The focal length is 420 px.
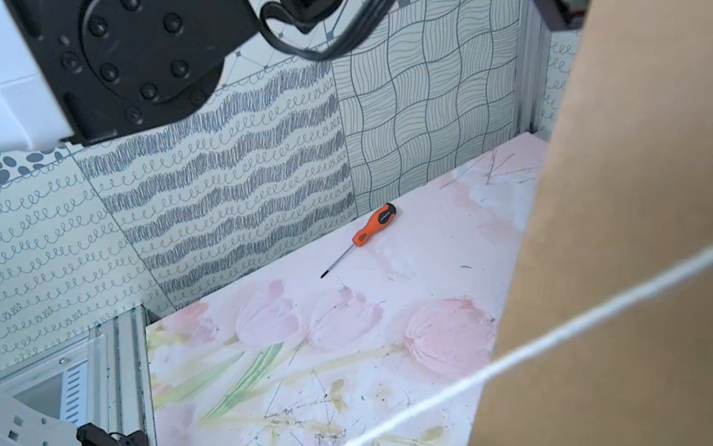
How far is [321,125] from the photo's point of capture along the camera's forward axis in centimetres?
62.2

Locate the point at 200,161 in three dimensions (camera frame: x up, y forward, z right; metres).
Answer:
(0.079, 0.555, -0.217)

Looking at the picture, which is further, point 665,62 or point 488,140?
point 488,140

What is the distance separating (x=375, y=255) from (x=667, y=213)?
21.41 inches

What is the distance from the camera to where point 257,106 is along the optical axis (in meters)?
0.56

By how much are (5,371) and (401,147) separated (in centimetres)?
71.9

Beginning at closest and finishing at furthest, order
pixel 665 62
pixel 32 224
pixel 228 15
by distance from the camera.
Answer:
1. pixel 665 62
2. pixel 228 15
3. pixel 32 224

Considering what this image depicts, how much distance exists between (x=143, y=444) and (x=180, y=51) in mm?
486

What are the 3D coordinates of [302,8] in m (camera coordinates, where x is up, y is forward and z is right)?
(0.072, 0.153, -0.020)

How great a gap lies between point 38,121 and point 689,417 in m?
0.19

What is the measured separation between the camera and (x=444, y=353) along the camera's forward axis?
501 millimetres

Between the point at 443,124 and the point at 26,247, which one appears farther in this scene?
the point at 443,124

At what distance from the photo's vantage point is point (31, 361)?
1.892 feet

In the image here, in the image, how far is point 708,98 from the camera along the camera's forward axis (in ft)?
0.27

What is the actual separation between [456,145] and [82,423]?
2.326 ft

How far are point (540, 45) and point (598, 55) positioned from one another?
712mm

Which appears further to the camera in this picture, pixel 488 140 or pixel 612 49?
pixel 488 140

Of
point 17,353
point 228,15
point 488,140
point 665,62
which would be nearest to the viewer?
point 665,62

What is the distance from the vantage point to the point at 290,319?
56.8 cm

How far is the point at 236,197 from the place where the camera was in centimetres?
61.2

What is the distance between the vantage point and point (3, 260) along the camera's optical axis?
490mm

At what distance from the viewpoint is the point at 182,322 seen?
0.59 m

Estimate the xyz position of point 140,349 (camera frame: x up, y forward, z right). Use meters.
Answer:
(-0.173, 0.565, -0.317)
